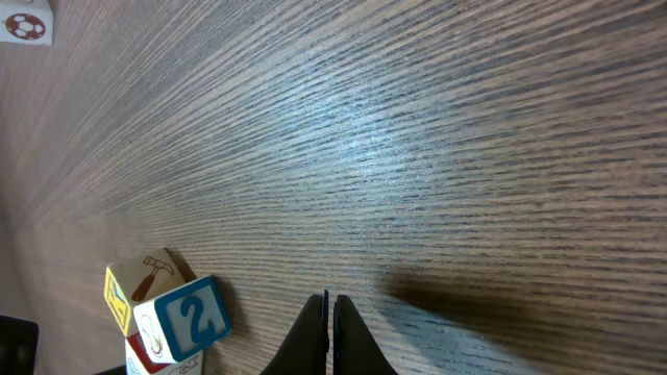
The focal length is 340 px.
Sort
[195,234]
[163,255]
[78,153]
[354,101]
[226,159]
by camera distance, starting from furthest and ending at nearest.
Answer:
[78,153] → [163,255] → [195,234] → [226,159] → [354,101]

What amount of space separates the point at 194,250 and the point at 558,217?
0.158 metres

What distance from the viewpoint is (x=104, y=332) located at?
0.325 metres

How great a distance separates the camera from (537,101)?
6.8 cm

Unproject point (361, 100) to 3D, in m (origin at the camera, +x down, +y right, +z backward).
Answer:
(-0.024, 0.008, -0.093)

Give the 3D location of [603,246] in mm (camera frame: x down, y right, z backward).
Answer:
(12, 54, -66)

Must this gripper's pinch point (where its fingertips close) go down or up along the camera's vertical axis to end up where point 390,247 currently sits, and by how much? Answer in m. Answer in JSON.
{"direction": "up", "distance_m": 0.017}

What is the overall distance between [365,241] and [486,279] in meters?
0.035

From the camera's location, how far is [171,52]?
0.491 feet

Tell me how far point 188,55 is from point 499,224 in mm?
134

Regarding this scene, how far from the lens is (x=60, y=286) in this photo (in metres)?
0.420

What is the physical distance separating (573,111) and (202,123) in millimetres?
130

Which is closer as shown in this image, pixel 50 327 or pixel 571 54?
pixel 571 54

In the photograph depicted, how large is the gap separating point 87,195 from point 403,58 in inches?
11.46

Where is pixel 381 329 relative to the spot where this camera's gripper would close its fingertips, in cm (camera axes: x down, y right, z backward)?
(1.0, 1.6, -1.0)

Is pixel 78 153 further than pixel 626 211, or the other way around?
pixel 78 153

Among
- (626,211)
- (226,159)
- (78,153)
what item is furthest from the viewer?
(78,153)

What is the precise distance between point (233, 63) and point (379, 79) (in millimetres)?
62

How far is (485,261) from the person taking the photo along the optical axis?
0.265 feet

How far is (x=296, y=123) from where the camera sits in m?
0.110

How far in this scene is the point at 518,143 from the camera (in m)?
0.071

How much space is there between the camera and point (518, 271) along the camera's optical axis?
0.076 meters

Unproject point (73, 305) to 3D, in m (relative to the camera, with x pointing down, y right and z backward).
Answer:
(0.139, -0.300, -0.391)

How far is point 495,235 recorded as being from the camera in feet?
0.256

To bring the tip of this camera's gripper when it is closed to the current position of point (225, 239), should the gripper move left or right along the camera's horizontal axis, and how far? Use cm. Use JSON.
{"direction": "left", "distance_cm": 4.7}

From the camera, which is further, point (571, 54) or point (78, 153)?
point (78, 153)

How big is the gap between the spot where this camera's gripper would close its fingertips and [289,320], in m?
0.046
